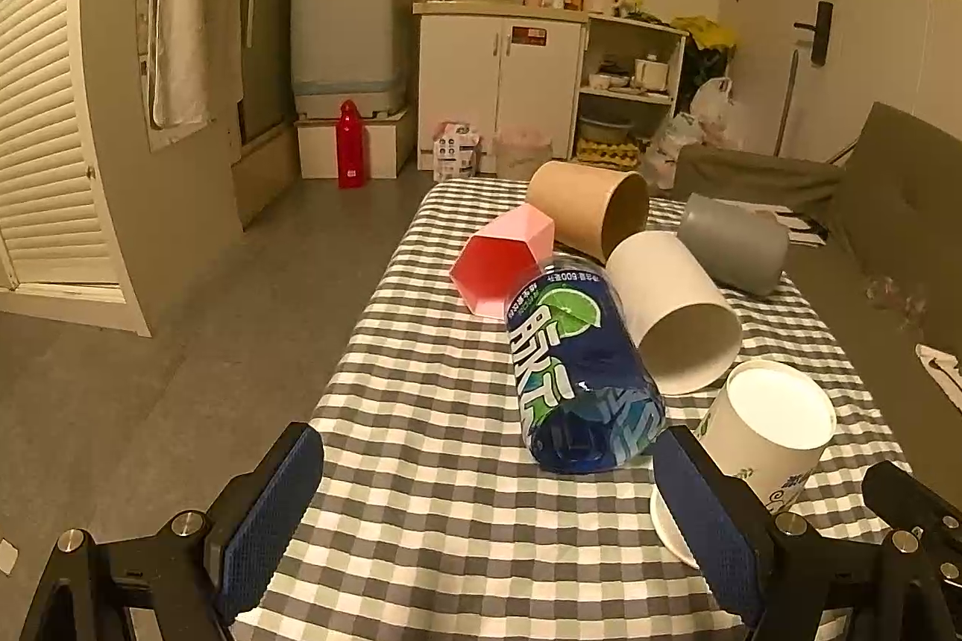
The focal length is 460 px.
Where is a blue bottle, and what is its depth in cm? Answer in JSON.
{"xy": [593, 408], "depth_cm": 18.9}
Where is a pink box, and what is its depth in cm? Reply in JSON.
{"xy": [497, 260], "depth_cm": 30.4}
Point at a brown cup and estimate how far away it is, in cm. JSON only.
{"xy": [597, 206], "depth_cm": 35.7}
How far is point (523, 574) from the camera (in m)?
0.173
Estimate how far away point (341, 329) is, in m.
1.117
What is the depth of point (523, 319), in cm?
24.6
